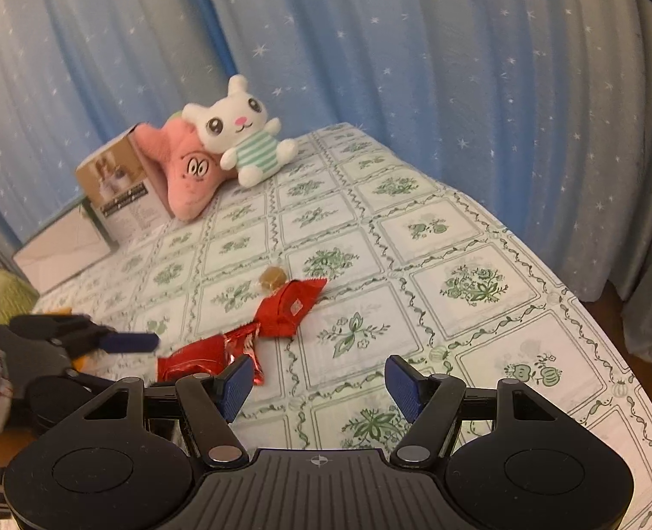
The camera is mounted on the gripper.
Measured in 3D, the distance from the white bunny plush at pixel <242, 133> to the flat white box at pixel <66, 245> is 417 mm.
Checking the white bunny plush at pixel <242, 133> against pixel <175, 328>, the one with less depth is pixel <175, 328>.
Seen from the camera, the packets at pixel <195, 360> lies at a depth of 215 mm.
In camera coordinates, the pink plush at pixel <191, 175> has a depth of 493 mm.
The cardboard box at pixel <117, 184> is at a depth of 476 mm.
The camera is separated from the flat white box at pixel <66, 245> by 487 mm.
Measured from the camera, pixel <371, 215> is 345 mm away.
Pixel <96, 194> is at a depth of 474 mm.
